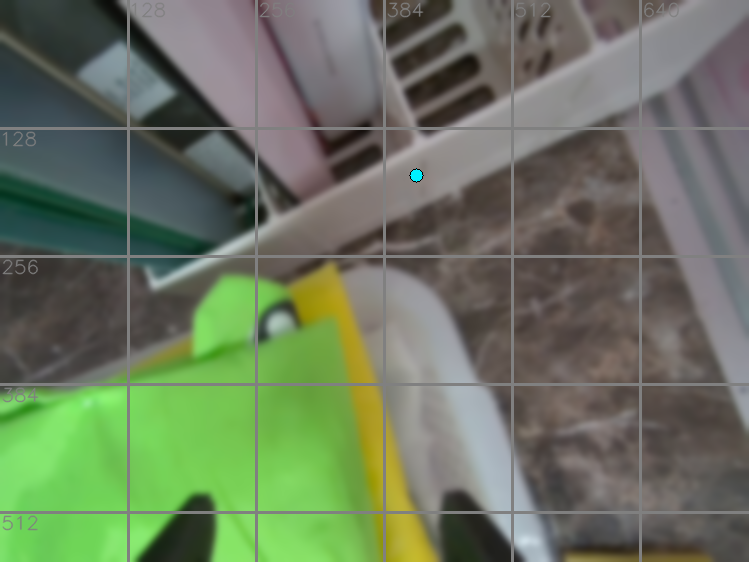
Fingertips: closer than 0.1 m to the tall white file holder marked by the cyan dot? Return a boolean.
false

